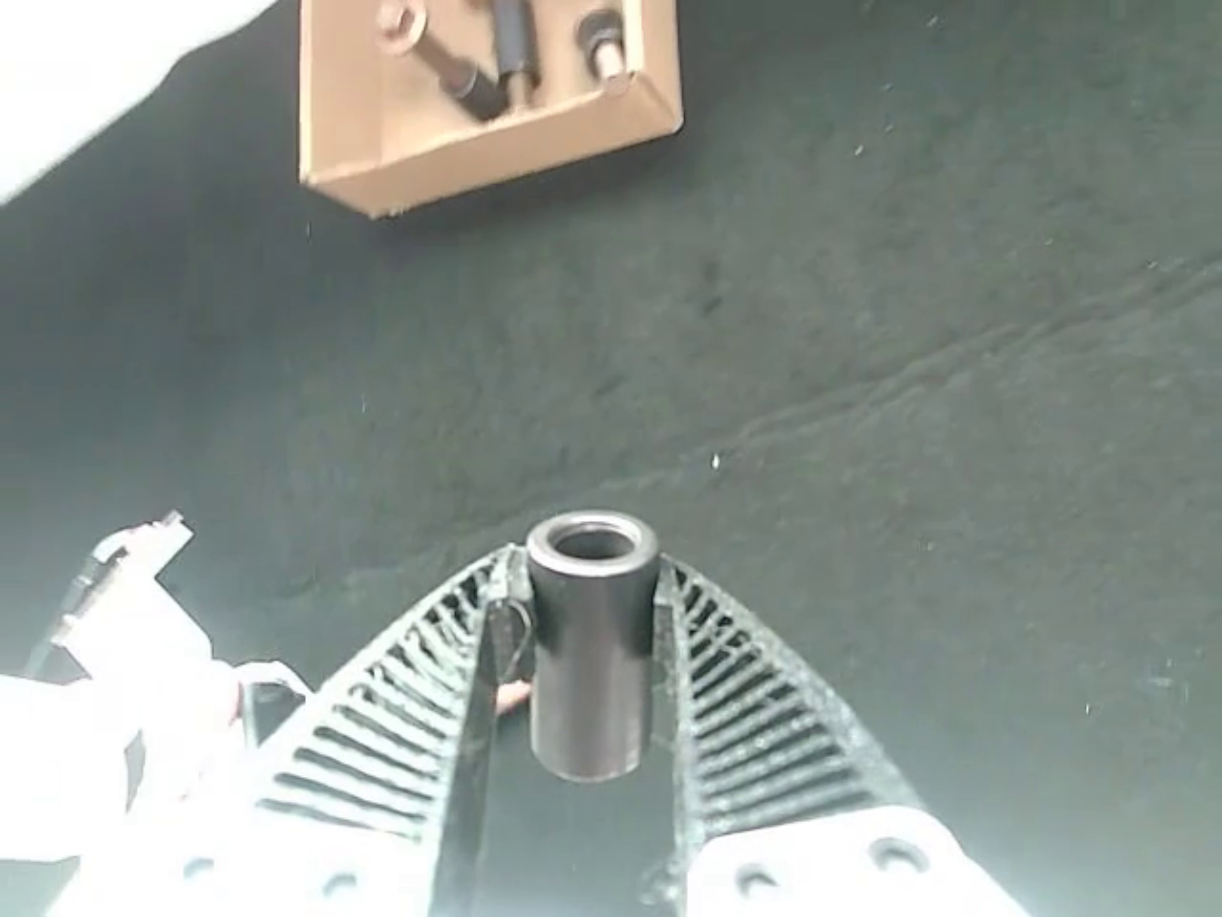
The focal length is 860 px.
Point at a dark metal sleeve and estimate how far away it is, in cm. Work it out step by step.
Position in the image: (587, 663)
Endpoints: (593, 511), (593, 780)
Span in the image = 780 - 511 = 269 px
Physical span ≈ 4.2 cm
Depth = focal length × physical span / span in the image = 860 × 4.2 / 269 = 13.4 cm
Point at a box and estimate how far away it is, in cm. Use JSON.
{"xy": [375, 172], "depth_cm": 34.6}
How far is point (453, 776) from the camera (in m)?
0.089
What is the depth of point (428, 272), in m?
0.373
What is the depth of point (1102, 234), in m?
0.259
